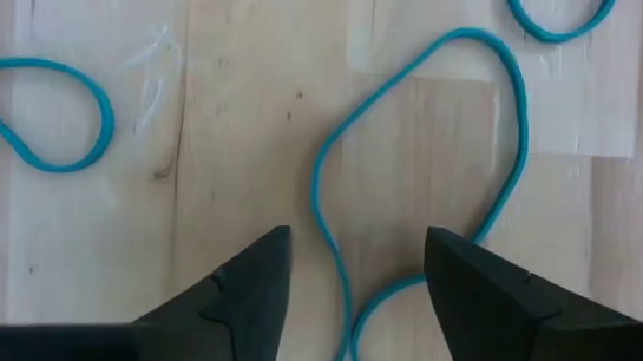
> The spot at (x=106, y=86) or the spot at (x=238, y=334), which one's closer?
The nearer one is the spot at (x=238, y=334).
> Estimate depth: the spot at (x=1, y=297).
About 3.6 inches.
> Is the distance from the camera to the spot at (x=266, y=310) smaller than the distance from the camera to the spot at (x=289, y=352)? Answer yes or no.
Yes.
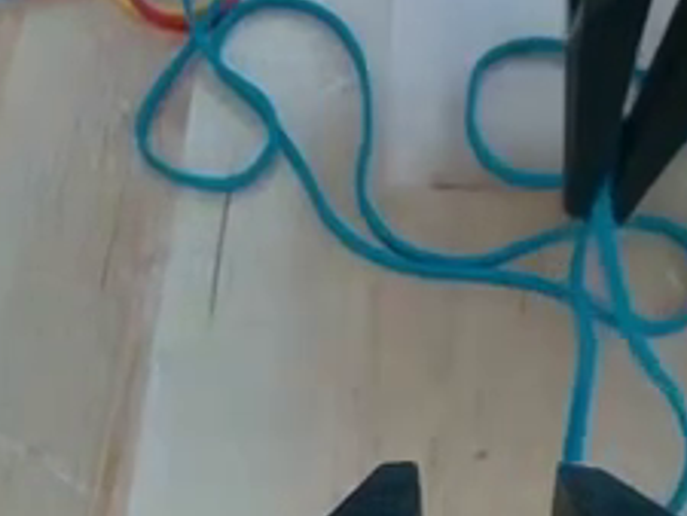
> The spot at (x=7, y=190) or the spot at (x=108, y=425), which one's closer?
The nearer one is the spot at (x=108, y=425).
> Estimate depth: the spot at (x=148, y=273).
About 8.4 inches.
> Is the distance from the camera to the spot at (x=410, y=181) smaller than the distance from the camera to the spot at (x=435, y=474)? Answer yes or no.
No.
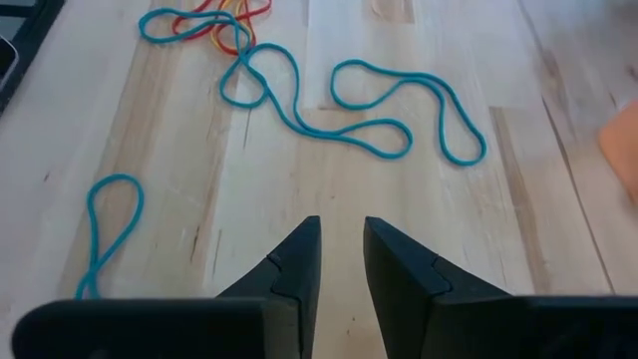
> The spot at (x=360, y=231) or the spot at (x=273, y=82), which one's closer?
The nearer one is the spot at (x=360, y=231).
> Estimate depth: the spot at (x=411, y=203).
About 7.6 inches.
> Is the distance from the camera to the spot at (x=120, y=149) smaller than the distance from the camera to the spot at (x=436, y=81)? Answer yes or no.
Yes.
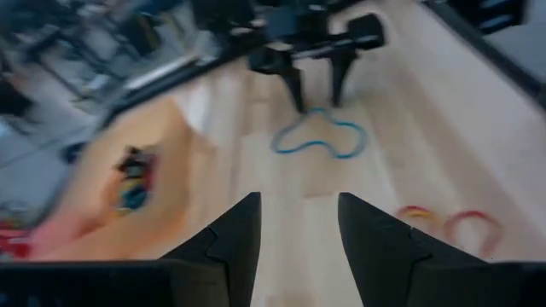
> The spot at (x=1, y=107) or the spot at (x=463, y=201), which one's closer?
The nearer one is the spot at (x=463, y=201).
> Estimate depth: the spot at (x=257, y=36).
About 23.5 inches.
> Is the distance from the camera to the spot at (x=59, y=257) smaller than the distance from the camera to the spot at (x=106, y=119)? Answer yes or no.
Yes.
